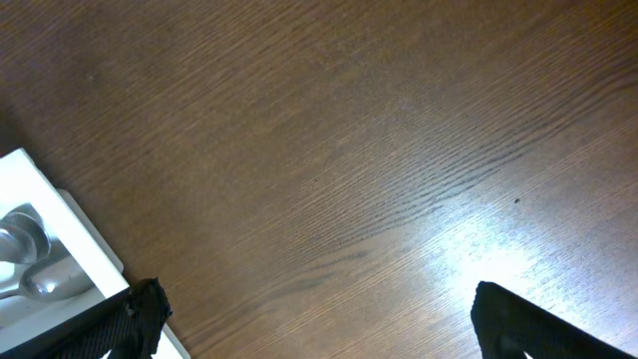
lateral delta fingertips to the spoon located at (54, 279) -> 20 centimetres to the left
If the end effector travels 20 centimetres straight along where it's pointed, does it stop short of the spoon located at (54, 279)? (Y/N) -> N
